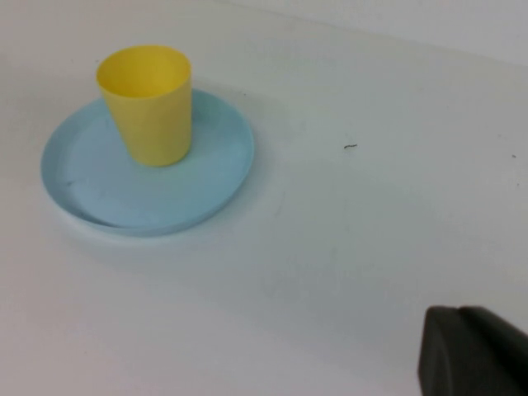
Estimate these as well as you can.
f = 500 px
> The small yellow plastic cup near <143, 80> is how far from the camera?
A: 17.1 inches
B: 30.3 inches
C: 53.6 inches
A
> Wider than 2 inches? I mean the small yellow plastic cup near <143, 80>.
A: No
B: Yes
B
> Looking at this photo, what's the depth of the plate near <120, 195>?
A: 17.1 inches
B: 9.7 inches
A
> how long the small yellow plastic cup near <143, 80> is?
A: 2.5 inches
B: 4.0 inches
B
